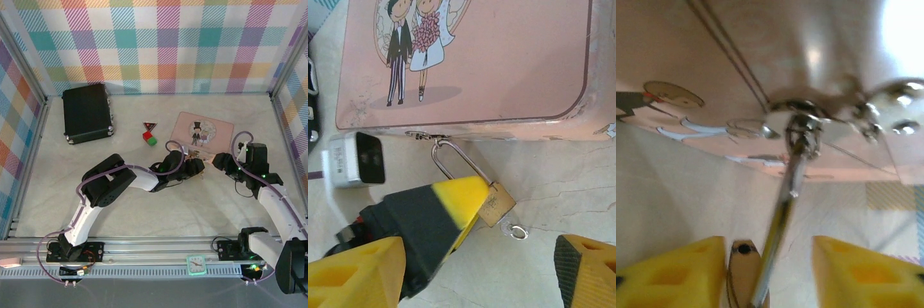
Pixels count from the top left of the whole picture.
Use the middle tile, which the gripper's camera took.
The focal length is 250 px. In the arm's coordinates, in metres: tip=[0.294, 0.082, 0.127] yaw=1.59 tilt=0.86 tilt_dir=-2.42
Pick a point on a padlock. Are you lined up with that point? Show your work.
Padlock: at (497, 203)
Where the gripper would land if it went straight down: (575, 221)
Gap right in the image ~ -0.056 m
Gap up in the image ~ 0.014 m
Image right, in the arm's axes = (cos(yaw), sin(yaw)) = (cos(1.59), sin(1.59)) = (-0.019, 1.000)
Image up, in the arm's axes = (-sin(yaw), cos(yaw)) = (-1.000, -0.019)
Move = gap right * image right + gap up * image up = -0.056 * (-0.019, 1.000) + 0.014 * (-1.000, -0.019) = (-0.013, -0.056) m
Goal = tip + move = (0.294, 0.082) + (-0.013, -0.056) = (0.281, 0.026) m
Distance to move = sqrt((-0.013)**2 + (-0.056)**2) = 0.057 m
Lined up (within 0.02 m)? 0.057 >= 0.02, so no
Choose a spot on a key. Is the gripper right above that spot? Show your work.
Key: at (517, 231)
Where the gripper would land if it went straight down: (575, 221)
Gap right in the image ~ -0.049 m
Gap up in the image ~ -0.010 m
Image right, in the arm's axes = (cos(yaw), sin(yaw)) = (cos(1.59), sin(1.59)) = (-0.019, 1.000)
Image up, in the arm's axes = (-sin(yaw), cos(yaw)) = (-1.000, -0.019)
Move = gap right * image right + gap up * image up = -0.049 * (-0.019, 1.000) + (-0.010) * (-1.000, -0.019) = (0.011, -0.049) m
Goal = tip + move = (0.294, 0.082) + (0.011, -0.049) = (0.305, 0.033) m
Distance to move = sqrt(0.011**2 + (-0.049)**2) = 0.050 m
Lined up (within 0.02 m)? 0.050 >= 0.02, so no
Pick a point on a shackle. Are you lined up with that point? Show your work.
Shackle: at (456, 161)
Where the gripper would land if it went straight down: (575, 221)
Gap right in the image ~ -0.116 m
Gap up in the image ~ 0.055 m
Image right, in the arm's axes = (cos(yaw), sin(yaw)) = (cos(1.59), sin(1.59)) = (-0.019, 1.000)
Image up, in the arm's axes = (-sin(yaw), cos(yaw)) = (-1.000, -0.019)
Move = gap right * image right + gap up * image up = -0.116 * (-0.019, 1.000) + 0.055 * (-1.000, -0.019) = (-0.053, -0.117) m
Goal = tip + move = (0.294, 0.082) + (-0.053, -0.117) = (0.241, -0.035) m
Distance to move = sqrt((-0.053)**2 + (-0.117)**2) = 0.128 m
Lined up (within 0.02 m)? 0.128 >= 0.02, so no
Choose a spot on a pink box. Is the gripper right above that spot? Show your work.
Pink box: at (466, 64)
Where the gripper would land if it went straight down: (575, 221)
Gap right in the image ~ -0.030 m
Gap up in the image ~ 0.097 m
Image right, in the arm's axes = (cos(yaw), sin(yaw)) = (cos(1.59), sin(1.59)) = (-0.019, 1.000)
Image up, in the arm's axes = (-sin(yaw), cos(yaw)) = (-1.000, -0.019)
Move = gap right * image right + gap up * image up = -0.030 * (-0.019, 1.000) + 0.097 * (-1.000, -0.019) = (-0.096, -0.032) m
Goal = tip + move = (0.294, 0.082) + (-0.096, -0.032) = (0.198, 0.050) m
Distance to move = sqrt((-0.096)**2 + (-0.032)**2) = 0.101 m
Lined up (within 0.02 m)? 0.101 >= 0.02, so no
